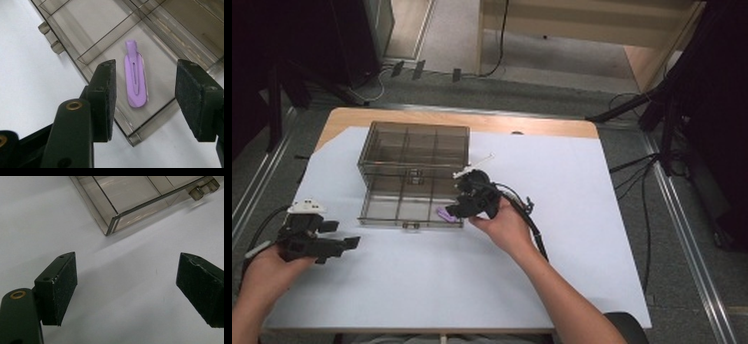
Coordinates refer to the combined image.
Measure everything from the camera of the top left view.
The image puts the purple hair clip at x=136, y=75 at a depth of 5.8 inches.
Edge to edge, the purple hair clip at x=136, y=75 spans 0.6 inches.
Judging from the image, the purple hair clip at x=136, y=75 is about 2.1 inches long.
